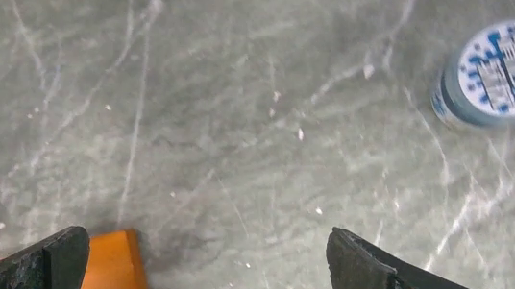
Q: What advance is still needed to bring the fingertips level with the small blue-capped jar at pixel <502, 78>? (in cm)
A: roughly 13.5 cm
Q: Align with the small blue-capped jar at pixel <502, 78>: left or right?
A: right
